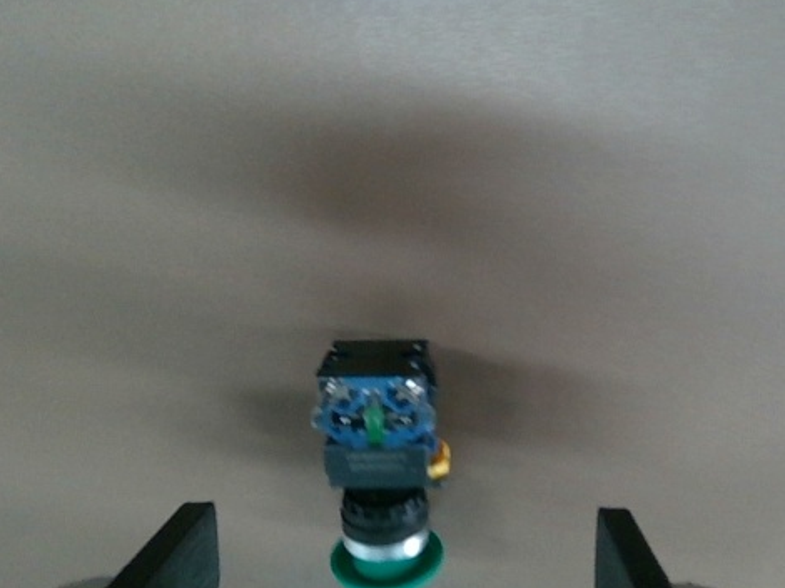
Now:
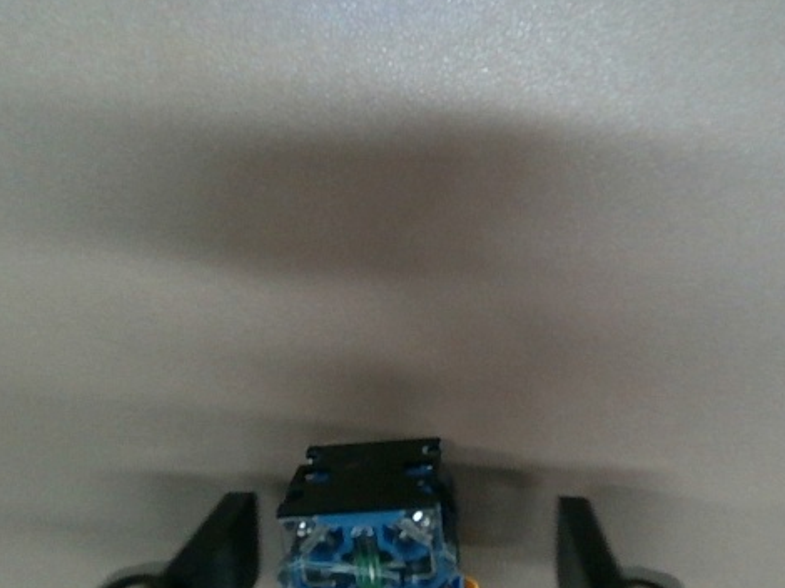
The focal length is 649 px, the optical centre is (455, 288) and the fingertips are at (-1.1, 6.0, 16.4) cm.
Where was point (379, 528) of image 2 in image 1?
[383, 390]
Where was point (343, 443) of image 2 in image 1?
[358, 339]
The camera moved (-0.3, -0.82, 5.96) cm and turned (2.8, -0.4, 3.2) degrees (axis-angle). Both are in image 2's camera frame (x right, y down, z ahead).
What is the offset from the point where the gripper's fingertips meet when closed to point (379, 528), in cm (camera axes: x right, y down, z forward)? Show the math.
Same point in image 1: (383, 390)
Lens distortion: small
Corrected for the turn = (383, 390) rotated by (-2.8, 0.4, -3.2) degrees = (394, 426)
Disparity in y = 426 - 528 = -102 px
Pixels from centre = 426 - 288 = 138 px
Depth = (focal length * move down - pixels from centre * move ahead) / disparity = (649 * (-0.82) - 138 * 5.96) / (-102) = (-532.18 - 822.48) / (-102) = -1354.66 / (-102) = 13.3 cm
Right of the camera = (x - centre x) * depth / focal length = (379 - 455) * 13.3 / 649 = -1.6 cm
Down from the camera = (y - centre y) * depth / focal length = (528 - 288) * 13.3 / 649 = 4.9 cm
From the fingertips = (right, down, depth) - fingertips = (-1.6, 4.9, 13.3) - (-1.1, 6.0, 16.4) = (-0.5, -1.1, -3.1) cm
Would the fingertips close on that exact spot? maybe
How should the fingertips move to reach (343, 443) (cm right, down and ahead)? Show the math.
Same point in image 1: (358, 339)
Lens distortion: small
Corrected for the turn = (358, 339) rotated by (-2.8, 0.4, -3.2) degrees = (366, 376)
Disparity in y = 376 - 443 = -67 px
Pixels from centre = 376 - 288 = 88 px
Depth = (focal length * move down - pixels from centre * move ahead) / disparity = (649 * (-0.82) - 88 * 5.96) / (-67) = (-532.18 - 524.48) / (-67) = -1056.66 / (-67) = 15.8 cm
Right of the camera = (x - centre x) * depth / focal length = (343 - 455) * 15.8 / 649 = -2.7 cm
Down from the camera = (y - centre y) * depth / focal length = (443 - 288) * 15.8 / 649 = 3.8 cm
From the fingertips = (right, down, depth) - fingertips = (-2.7, 3.8, 15.8) - (-1.1, 6.0, 16.4) = (-1.6, -2.2, -0.6) cm
Would the fingertips close on that exact spot? no
